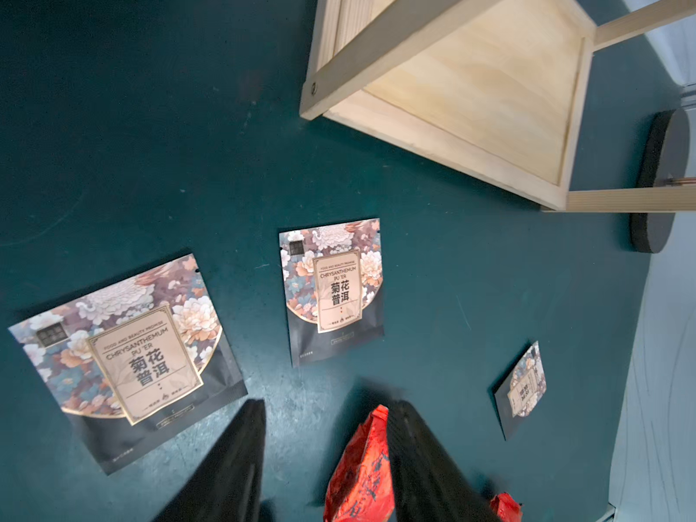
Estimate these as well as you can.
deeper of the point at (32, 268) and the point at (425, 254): The point at (425, 254).
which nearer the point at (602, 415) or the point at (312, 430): The point at (312, 430).
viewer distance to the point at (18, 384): 12.5 centimeters.
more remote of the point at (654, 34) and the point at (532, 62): The point at (654, 34).
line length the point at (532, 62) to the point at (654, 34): 36.5 centimeters.
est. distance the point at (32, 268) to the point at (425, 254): 24.5 centimeters.
